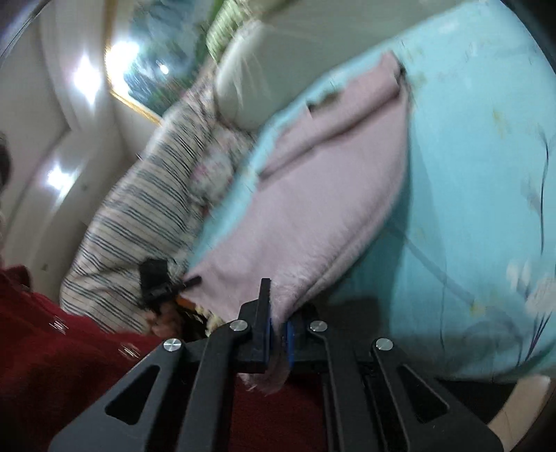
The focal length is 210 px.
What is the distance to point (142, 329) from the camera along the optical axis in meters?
0.56

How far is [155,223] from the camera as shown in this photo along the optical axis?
2.289 ft

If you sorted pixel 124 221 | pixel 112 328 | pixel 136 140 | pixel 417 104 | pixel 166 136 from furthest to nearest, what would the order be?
pixel 136 140, pixel 166 136, pixel 124 221, pixel 112 328, pixel 417 104

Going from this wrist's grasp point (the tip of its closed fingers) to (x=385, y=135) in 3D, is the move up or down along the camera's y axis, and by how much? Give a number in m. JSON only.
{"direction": "up", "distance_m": 0.149}

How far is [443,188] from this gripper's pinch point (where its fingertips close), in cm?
16.2

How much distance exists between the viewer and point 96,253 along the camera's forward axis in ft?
1.74

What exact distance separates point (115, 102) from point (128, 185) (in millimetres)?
1208

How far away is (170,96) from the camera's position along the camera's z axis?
1005 mm

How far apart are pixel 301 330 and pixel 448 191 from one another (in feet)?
0.54

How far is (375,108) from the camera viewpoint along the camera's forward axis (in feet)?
0.89

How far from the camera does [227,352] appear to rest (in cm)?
6.4

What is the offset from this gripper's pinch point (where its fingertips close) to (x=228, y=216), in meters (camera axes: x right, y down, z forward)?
(-0.158, -0.077, 0.551)

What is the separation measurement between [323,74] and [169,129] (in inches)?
26.72

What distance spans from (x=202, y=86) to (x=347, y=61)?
70.7 cm

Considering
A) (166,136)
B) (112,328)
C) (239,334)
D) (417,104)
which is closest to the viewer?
(239,334)

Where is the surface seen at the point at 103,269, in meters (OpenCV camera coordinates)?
(-0.588, 0.136, 0.537)

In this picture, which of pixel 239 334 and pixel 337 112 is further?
pixel 337 112

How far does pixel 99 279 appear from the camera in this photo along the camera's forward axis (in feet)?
1.70

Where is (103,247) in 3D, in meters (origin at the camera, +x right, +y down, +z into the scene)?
(-0.591, 0.060, 0.550)

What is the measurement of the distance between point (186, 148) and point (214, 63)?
16.56 inches

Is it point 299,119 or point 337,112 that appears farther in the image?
point 299,119

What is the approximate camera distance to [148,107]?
111.5cm

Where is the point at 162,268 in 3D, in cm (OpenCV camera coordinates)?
(-24.7, 8.4, 40.9)

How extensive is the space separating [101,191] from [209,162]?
1666 millimetres

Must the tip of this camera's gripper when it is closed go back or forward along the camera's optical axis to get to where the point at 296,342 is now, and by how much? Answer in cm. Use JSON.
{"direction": "back", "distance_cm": 5.3}

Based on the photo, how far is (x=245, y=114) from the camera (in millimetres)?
848
